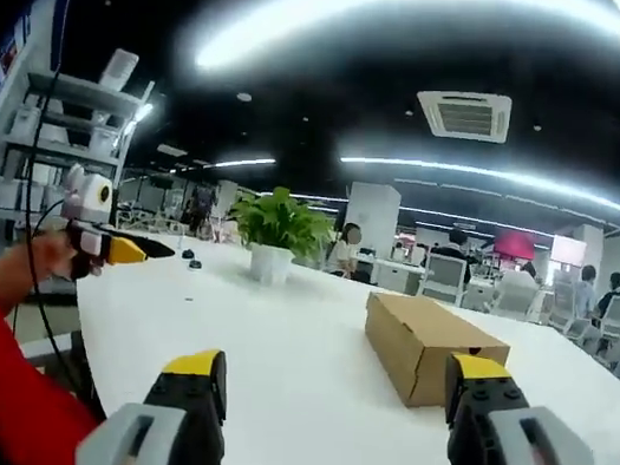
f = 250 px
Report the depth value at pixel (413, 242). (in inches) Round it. Roughly 194 inches.
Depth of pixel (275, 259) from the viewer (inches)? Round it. Looks like 33 inches.
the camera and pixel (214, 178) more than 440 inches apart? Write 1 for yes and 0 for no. 0
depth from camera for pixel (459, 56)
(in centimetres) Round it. Approximately 141 centimetres.
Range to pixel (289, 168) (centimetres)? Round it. Approximately 540 centimetres.
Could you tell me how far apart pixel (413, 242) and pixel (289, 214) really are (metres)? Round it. approx 4.66 metres
